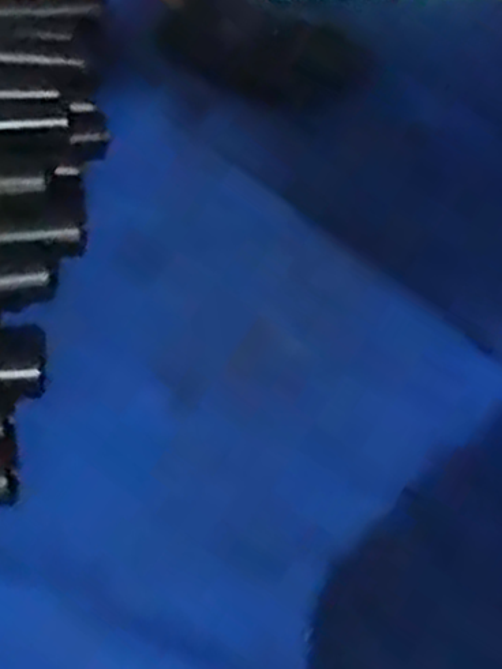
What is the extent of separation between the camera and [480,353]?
18.27 inches

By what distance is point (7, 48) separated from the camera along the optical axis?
561mm

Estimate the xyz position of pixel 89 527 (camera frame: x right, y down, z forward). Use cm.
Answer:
(-6.5, 7.6, 42.1)

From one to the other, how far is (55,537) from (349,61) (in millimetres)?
313

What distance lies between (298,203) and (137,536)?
19.5 centimetres

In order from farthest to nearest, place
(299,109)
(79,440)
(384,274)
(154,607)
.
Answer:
(299,109), (384,274), (79,440), (154,607)

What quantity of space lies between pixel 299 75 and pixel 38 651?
337mm

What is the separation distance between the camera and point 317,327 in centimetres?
47.9

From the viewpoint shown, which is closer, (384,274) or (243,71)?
(384,274)

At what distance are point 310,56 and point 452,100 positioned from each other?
84 millimetres

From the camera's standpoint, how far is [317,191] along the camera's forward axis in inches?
20.86

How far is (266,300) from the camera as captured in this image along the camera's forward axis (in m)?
0.490

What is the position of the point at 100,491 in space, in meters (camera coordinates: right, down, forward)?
(-0.062, 0.063, 0.430)

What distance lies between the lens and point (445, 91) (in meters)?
0.571

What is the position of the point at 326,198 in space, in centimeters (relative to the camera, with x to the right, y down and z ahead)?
(3.9, -7.0, 52.8)

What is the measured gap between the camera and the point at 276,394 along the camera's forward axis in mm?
455

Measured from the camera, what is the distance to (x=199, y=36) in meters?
0.599

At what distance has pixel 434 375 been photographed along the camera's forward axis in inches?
17.93

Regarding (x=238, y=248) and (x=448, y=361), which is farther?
(x=238, y=248)

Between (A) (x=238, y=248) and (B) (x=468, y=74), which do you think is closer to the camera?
(A) (x=238, y=248)

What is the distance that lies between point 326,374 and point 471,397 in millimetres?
62

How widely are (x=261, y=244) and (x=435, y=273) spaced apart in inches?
3.42

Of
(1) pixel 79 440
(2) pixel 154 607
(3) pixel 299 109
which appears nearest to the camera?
(2) pixel 154 607
